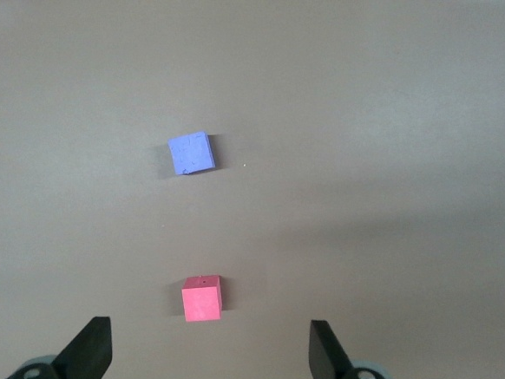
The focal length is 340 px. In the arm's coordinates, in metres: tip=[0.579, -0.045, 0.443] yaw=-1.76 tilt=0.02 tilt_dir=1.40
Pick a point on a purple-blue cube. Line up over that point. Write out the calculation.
Purple-blue cube: pixel (190, 149)
Going straight down, the gripper lands at: (233, 224)
Gap right in the picture: about -0.065 m
Gap up in the picture: about 0.129 m
Picture right, in the arm's axes = (cos(yaw), sin(yaw)) = (cos(-1.76), sin(-1.76)) = (-0.188, -0.982)
Picture up, in the arm's axes = (-sin(yaw), cos(yaw)) = (0.982, -0.188)
Move = gap right * picture right + gap up * picture up = -0.065 * (-0.188, -0.982) + 0.129 * (0.982, -0.188) = (0.139, 0.040) m
Goal = tip + move = (0.579, -0.045) + (0.139, 0.040) = (0.718, -0.005) m
Distance to move = sqrt(0.139^2 + 0.040^2) = 0.145 m
Already lined up (within 0.02 m)? 0.145 >= 0.02, so no
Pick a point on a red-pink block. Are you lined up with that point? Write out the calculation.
Red-pink block: pixel (201, 297)
Going straight down, the gripper lands at: (233, 224)
Gap right in the picture: about -0.054 m
Gap up in the picture: about -0.118 m
Picture right, in the arm's axes = (cos(yaw), sin(yaw)) = (cos(-1.76), sin(-1.76)) = (-0.188, -0.982)
Picture up, in the arm's axes = (-sin(yaw), cos(yaw)) = (0.982, -0.188)
Move = gap right * picture right + gap up * picture up = -0.054 * (-0.188, -0.982) + (-0.118) * (0.982, -0.188) = (-0.106, 0.075) m
Goal = tip + move = (0.579, -0.045) + (-0.106, 0.075) = (0.473, 0.030) m
Distance to move = sqrt((-0.106)^2 + 0.075^2) = 0.130 m
Lined up (within 0.02 m)? 0.130 >= 0.02, so no
